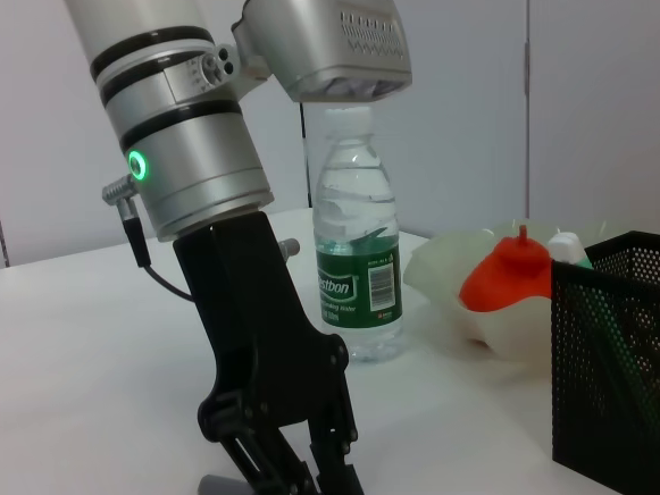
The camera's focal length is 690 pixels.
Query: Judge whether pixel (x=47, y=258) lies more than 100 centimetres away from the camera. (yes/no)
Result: No
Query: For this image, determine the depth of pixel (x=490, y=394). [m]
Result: That's 0.433 metres.
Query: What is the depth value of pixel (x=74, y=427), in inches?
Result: It's roughly 17.2 inches from the lens.
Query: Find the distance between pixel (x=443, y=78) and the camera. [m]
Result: It's 0.727 metres away.
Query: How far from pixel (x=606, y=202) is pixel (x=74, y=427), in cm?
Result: 44.8 centimetres or so.
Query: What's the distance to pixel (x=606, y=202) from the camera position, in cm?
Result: Somewhere near 58.7 centimetres.
